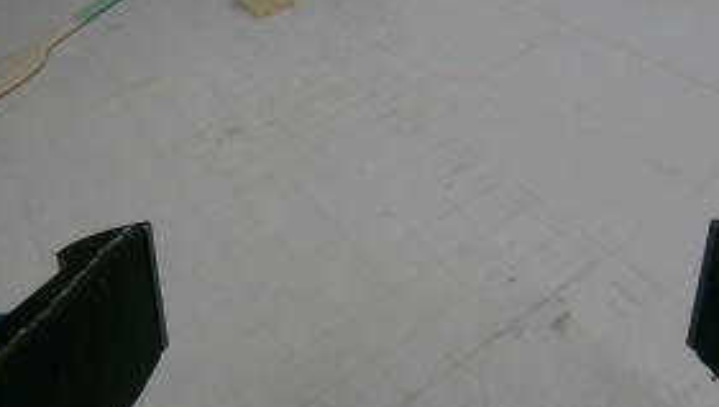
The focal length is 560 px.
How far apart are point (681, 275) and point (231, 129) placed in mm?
230

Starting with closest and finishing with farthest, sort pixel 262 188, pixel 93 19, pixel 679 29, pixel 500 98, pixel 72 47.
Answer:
pixel 262 188 < pixel 500 98 < pixel 679 29 < pixel 72 47 < pixel 93 19

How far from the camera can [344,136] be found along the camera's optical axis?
0.294 meters

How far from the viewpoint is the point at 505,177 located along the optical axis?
0.256 meters

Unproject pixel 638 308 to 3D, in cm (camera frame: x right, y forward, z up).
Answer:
(10.1, 19.9, -3.8)

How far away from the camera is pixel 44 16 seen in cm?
45.8

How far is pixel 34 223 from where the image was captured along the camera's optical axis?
0.910 ft

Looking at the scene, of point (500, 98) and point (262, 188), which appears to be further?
point (500, 98)

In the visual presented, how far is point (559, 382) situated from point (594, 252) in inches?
2.38

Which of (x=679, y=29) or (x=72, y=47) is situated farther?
(x=72, y=47)

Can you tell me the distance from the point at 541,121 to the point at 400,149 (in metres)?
0.073

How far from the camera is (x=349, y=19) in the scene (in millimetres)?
385

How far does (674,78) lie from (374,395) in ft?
0.762

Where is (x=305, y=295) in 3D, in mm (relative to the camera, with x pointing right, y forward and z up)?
(-22, 223, -37)

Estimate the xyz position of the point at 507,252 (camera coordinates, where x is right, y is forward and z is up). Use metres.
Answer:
(0.060, 0.226, -0.020)

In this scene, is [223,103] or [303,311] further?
[223,103]

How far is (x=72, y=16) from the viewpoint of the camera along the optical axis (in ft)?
1.479

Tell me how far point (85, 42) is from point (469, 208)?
1.071 feet

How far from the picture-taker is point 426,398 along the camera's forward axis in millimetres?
186

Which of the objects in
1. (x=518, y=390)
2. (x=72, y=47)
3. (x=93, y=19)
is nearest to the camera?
(x=518, y=390)

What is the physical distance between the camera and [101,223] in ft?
0.888

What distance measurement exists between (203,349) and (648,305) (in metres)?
0.166

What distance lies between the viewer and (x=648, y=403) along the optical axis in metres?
0.174
